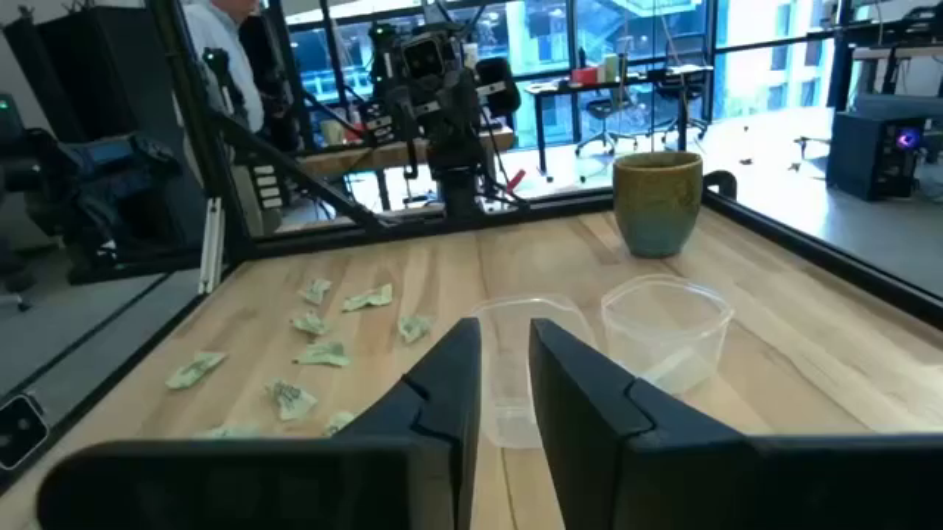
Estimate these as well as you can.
tcp to the container at x=666, y=315 along the approach axis, how far
306 millimeters.
What lateral correction lines the TCP up with the container at x=666, y=315?
Right by 172 millimeters.
